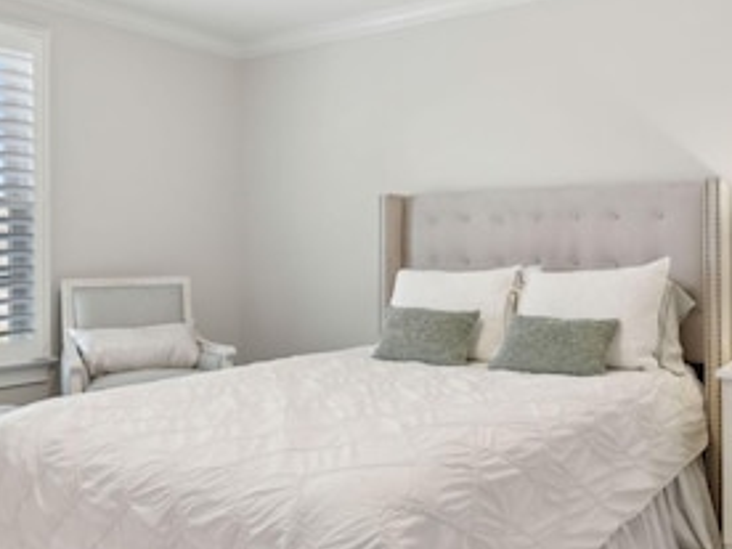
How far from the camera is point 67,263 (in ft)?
13.9

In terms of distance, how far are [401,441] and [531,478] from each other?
0.34 meters

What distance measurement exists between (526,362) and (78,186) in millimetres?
2754

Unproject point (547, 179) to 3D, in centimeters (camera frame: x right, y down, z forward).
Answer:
(93, -48, 356)

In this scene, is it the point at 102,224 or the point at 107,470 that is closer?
the point at 107,470

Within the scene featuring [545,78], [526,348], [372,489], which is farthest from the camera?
[545,78]

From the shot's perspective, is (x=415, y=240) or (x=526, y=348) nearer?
(x=526, y=348)

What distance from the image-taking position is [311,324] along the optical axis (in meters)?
4.64

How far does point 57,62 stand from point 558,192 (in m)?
2.74

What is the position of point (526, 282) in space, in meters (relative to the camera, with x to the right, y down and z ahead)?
(0.73, 0.03, 3.20)

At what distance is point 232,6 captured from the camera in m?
4.19

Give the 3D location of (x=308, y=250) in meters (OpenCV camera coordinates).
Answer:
(-0.31, -0.15, 4.66)

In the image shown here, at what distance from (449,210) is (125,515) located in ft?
7.89

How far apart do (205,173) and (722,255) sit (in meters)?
3.22

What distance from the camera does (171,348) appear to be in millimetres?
3989

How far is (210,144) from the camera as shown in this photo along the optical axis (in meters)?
4.86

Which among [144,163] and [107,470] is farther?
[144,163]

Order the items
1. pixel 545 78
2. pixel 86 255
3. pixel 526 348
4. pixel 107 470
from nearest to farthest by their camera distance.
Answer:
pixel 107 470, pixel 526 348, pixel 545 78, pixel 86 255

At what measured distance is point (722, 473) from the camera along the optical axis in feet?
8.39

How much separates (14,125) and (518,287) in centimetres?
268

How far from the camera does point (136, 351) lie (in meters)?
3.91

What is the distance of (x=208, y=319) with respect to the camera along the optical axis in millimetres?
4898

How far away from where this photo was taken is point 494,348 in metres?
3.10
